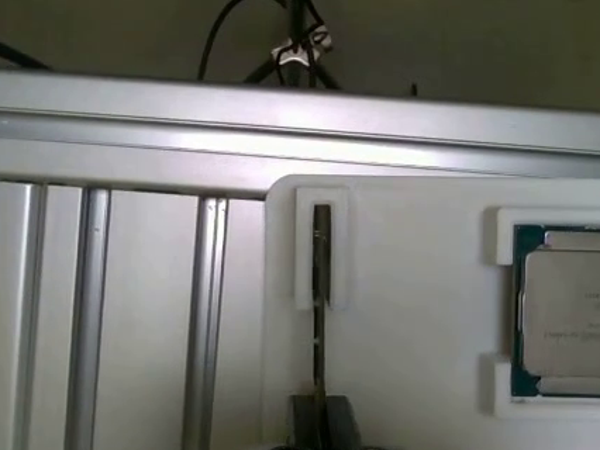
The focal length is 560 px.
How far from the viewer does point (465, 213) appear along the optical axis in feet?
0.594

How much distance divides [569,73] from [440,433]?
106.3 cm

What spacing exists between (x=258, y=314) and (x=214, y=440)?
0.045m

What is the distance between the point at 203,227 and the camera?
18.8cm

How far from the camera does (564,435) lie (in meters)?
0.182

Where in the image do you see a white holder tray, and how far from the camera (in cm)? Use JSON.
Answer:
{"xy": [421, 328], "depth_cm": 18.1}

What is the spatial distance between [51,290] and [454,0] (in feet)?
3.482

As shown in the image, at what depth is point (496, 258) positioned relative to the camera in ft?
0.566

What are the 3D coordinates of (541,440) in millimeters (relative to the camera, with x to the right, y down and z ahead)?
(78, 69, 182)

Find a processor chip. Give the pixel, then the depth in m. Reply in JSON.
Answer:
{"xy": [589, 314], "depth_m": 0.169}

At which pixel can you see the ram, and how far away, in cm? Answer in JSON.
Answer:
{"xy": [320, 284], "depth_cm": 15.8}

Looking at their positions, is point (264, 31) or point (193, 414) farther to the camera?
point (264, 31)

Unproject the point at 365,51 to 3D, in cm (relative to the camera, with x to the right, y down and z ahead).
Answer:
(12.4, -33.3, 105.2)

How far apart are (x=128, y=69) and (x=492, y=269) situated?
0.985 metres

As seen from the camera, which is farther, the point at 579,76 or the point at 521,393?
the point at 579,76

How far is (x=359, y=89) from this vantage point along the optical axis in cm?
104.4

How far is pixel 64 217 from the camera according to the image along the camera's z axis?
185mm

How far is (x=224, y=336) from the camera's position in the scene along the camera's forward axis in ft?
0.615

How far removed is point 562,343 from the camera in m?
0.169

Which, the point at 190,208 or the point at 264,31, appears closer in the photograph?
the point at 190,208
